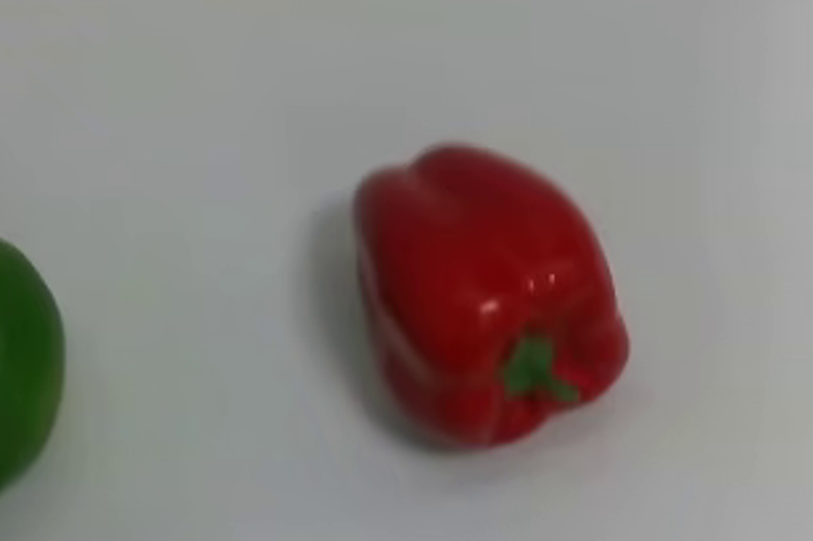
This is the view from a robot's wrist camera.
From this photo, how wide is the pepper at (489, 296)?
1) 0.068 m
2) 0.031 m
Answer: 1
